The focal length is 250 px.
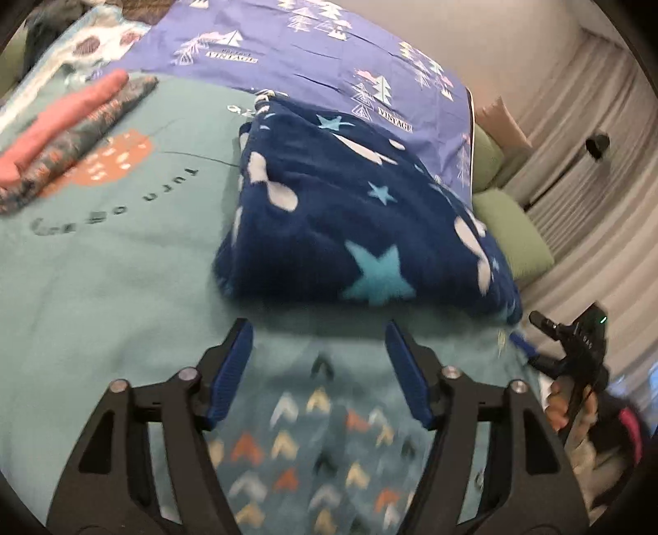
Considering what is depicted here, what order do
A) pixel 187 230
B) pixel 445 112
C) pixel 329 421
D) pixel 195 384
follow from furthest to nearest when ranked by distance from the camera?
1. pixel 445 112
2. pixel 187 230
3. pixel 329 421
4. pixel 195 384

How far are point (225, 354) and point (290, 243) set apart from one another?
62 millimetres

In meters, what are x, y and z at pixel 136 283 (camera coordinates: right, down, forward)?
(-0.102, 0.012, 0.114)

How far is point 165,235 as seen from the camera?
5.52 inches

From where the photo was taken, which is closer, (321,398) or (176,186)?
(321,398)

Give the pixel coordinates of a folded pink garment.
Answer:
[57, 118]

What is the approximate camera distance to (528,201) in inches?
41.37

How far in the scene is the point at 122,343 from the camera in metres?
0.093

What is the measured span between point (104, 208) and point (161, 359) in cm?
12.0

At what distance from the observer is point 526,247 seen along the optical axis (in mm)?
857

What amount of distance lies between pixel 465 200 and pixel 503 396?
106.9 centimetres

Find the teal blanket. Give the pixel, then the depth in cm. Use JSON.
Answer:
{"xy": [103, 288], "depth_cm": 10.2}

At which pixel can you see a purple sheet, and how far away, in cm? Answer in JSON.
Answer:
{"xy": [313, 54], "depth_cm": 65.5}

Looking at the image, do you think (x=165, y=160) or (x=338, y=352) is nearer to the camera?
(x=338, y=352)

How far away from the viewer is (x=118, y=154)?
173 mm

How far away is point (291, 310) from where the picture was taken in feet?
0.487

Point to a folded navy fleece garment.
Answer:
[358, 222]

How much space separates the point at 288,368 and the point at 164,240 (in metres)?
0.108

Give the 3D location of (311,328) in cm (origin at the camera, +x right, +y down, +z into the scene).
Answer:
(-0.5, 3.9, 14.7)

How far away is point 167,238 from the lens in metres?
0.140

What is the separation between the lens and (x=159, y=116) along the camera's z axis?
0.236m
